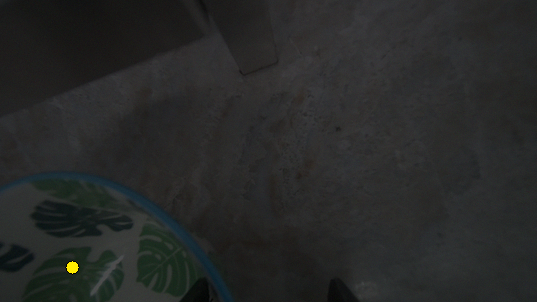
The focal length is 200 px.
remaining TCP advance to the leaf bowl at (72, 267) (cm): 0.6
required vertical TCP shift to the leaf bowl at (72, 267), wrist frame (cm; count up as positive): 0.6
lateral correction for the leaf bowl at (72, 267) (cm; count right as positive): -9.1
